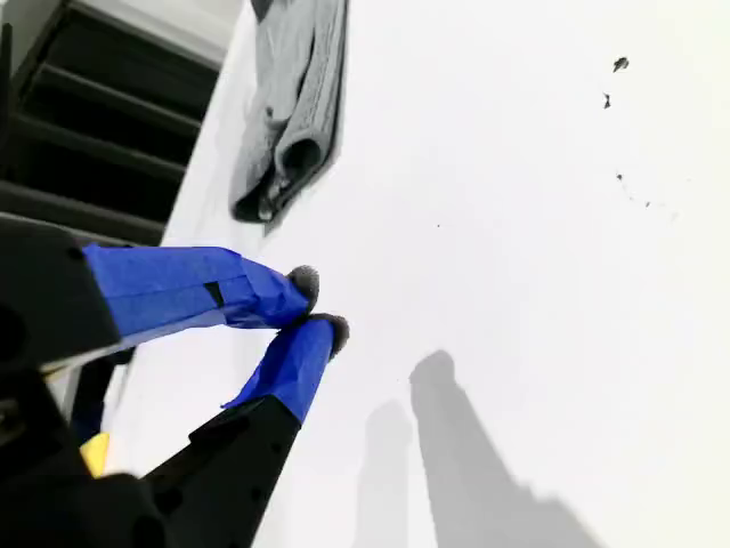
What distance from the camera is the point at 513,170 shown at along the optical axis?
14.4 centimetres

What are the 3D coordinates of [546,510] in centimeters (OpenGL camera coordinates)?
(3.9, -5.1, -11.2)

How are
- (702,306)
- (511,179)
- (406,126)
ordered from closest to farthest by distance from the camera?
(702,306) < (511,179) < (406,126)

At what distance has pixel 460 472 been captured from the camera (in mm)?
136

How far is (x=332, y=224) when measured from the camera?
239 millimetres

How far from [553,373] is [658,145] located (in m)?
0.05

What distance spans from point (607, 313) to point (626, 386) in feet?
0.05

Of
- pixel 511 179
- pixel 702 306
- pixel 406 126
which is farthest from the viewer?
pixel 406 126

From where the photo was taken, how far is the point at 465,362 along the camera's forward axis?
0.471 ft

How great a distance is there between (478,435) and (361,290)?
0.08 m

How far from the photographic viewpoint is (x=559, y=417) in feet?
0.38

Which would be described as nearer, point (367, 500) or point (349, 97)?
point (367, 500)

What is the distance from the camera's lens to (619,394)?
0.344 ft

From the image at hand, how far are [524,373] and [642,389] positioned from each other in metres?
0.03

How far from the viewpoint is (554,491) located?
112 mm

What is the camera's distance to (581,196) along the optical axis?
0.402 ft

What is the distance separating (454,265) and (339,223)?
0.289 feet

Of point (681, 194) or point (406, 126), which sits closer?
point (681, 194)

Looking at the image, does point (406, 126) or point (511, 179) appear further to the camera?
point (406, 126)

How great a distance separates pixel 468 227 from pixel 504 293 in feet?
0.09

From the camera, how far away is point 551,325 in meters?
0.12

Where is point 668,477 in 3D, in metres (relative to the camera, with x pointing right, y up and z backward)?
(0.056, -0.038, -0.096)

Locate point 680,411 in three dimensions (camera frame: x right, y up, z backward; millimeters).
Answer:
(57, -25, -95)
